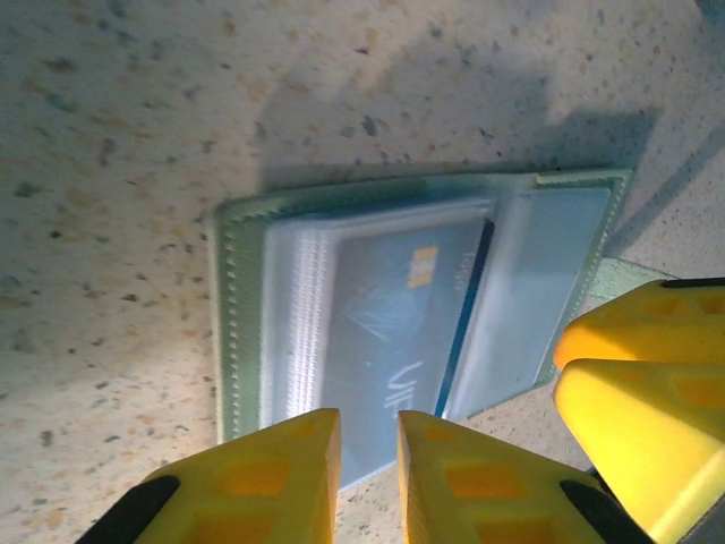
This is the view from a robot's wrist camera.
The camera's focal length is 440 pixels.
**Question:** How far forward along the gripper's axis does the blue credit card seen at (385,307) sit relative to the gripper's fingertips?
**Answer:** The fingertips would draw level with the blue credit card seen at (385,307) after a forward move of 3.0 cm.

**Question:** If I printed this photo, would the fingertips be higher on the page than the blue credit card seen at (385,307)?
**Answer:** No.

